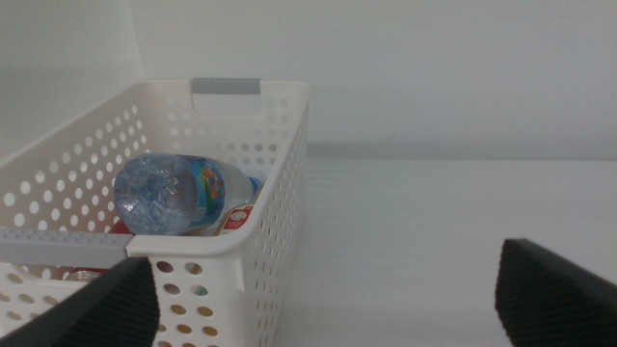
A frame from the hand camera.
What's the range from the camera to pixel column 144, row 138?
0.454 metres

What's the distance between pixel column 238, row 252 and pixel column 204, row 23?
0.430 metres

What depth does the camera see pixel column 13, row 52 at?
0.597 metres

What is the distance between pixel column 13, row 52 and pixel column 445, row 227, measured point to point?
0.608 metres

